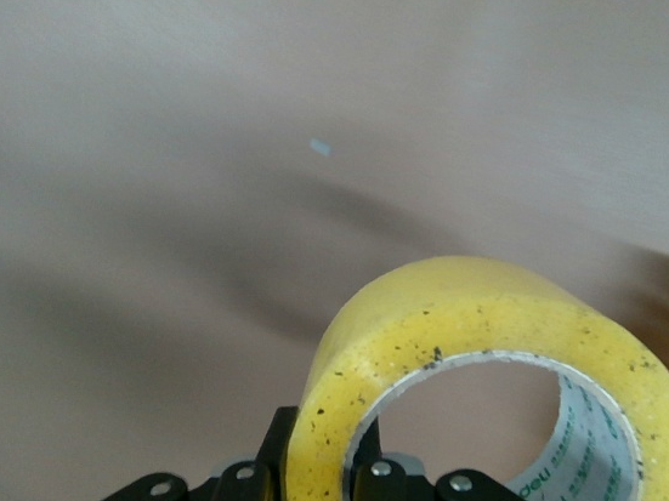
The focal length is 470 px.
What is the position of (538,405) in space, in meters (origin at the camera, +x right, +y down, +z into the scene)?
(0.138, 0.106, 0.309)

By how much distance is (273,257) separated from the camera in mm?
336

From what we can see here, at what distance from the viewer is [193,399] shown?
14.68 inches

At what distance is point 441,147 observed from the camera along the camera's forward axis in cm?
29.7

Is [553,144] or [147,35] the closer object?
[553,144]

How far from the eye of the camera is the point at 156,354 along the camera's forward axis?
373 mm

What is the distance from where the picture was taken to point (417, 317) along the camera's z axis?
0.110 m

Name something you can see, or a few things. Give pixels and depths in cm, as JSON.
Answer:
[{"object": "tape", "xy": [500, 332], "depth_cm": 10.9}]

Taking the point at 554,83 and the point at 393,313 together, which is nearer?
the point at 393,313

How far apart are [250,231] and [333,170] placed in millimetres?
74

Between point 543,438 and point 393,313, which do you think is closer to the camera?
point 393,313

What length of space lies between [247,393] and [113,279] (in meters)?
0.135

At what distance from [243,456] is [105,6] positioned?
1.124 ft

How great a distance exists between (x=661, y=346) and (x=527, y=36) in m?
0.208

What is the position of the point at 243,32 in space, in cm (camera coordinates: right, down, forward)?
(-5.9, -14.2, 31.1)

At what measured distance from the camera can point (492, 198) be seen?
0.295 m

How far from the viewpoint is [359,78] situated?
30.0 centimetres

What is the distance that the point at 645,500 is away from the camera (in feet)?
0.371
